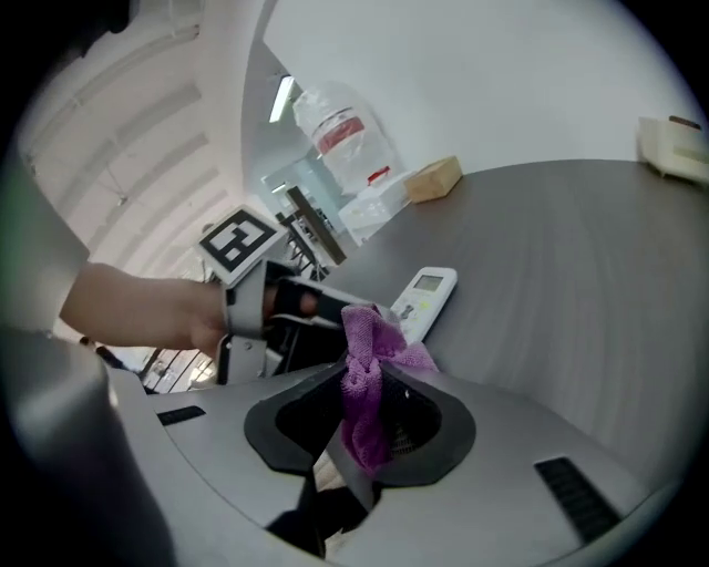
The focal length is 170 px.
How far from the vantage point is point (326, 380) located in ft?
0.259

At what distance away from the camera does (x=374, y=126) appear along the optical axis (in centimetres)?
48.9

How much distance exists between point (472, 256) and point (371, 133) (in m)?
0.580

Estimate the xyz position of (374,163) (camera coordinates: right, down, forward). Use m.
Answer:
(0.054, -0.431, 0.537)

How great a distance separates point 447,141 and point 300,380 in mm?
744

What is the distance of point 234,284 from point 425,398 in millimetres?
134

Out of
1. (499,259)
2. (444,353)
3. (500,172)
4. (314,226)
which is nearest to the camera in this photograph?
(444,353)

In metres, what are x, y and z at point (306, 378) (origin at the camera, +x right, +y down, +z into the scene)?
(-0.029, 0.053, 0.080)

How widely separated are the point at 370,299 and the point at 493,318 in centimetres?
16.5

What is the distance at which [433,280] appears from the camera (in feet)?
0.603

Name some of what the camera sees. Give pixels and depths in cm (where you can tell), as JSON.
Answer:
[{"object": "bottle", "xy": [339, 137], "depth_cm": 46.8}, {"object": "wooden block", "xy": [433, 178], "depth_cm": 39.8}, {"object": "grey table", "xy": [575, 277]}, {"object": "purple cloth", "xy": [362, 416], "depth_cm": 9.1}, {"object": "white remote", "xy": [431, 294], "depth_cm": 17.3}]

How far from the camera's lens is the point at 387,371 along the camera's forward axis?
8.8cm

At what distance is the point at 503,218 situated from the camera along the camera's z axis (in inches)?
8.50

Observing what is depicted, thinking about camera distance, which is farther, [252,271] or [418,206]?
[418,206]

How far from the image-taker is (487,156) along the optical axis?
396 mm

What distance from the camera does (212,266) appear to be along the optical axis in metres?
0.102

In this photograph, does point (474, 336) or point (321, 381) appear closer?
point (321, 381)

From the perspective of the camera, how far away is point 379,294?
0.251 m
